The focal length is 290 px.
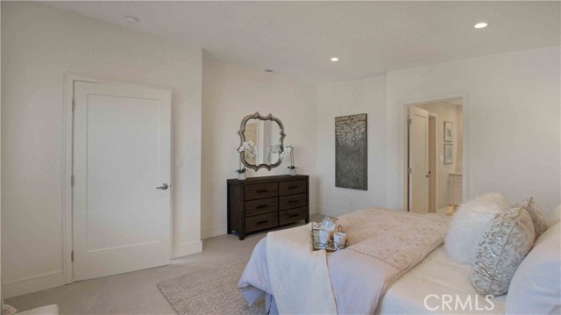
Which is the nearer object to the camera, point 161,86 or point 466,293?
point 466,293

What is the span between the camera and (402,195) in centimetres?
447

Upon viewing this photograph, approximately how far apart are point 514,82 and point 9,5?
5213 mm

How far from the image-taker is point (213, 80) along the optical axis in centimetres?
427

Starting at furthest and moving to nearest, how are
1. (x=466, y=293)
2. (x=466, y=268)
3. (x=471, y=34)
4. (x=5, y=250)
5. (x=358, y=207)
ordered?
(x=358, y=207) > (x=471, y=34) > (x=5, y=250) > (x=466, y=268) > (x=466, y=293)

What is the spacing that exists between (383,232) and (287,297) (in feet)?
3.04

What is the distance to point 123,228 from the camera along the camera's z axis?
3.02m

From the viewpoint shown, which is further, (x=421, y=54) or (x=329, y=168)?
(x=329, y=168)

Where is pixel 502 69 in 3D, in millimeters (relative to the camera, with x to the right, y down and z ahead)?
(2728, -1076, 3592)

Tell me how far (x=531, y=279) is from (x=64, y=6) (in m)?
3.79

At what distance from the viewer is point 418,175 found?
15.5 ft

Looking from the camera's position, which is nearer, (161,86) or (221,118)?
(161,86)

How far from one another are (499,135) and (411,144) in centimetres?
114

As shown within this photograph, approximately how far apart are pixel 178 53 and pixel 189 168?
1370 mm

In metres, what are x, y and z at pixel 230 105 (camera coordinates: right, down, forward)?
(-0.76, -0.80, 4.51)

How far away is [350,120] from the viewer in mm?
5316

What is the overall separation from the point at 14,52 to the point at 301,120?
13.2 feet

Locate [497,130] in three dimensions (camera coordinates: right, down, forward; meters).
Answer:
(2.70, -0.34, 3.64)

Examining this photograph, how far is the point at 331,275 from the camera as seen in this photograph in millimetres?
1666

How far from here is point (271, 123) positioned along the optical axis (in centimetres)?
501

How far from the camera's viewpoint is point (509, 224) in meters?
1.44

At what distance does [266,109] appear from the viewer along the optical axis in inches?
195

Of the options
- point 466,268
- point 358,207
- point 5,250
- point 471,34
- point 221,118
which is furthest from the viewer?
point 358,207
